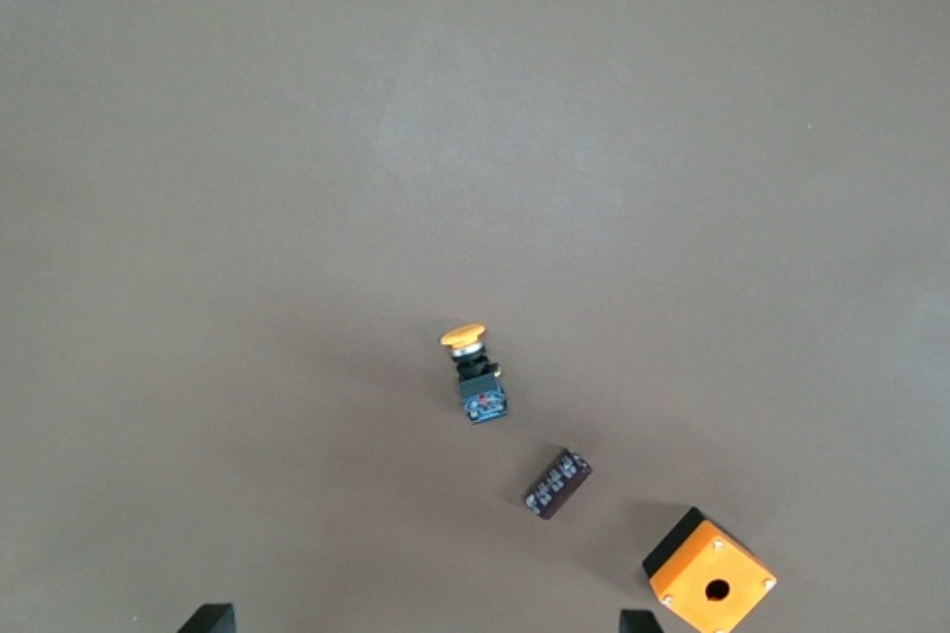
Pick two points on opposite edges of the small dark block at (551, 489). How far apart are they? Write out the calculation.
Physical size: about 6.3 cm
Opposite edges: (533, 510), (580, 457)
Size in the image = sqrt((580 - 533)^2 + (510 - 457)^2) = 71 px
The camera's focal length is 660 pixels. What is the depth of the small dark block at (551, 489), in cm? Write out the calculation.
Distance = focal length * physical size / size in the image = 660 * 6.3 / 71 = 58.6 cm
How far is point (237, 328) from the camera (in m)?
0.575
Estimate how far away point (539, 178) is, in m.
0.545
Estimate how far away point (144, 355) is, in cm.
58.1
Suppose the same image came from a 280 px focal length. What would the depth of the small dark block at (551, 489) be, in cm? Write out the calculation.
Distance = focal length * physical size / size in the image = 280 * 6.3 / 71 = 24.8 cm
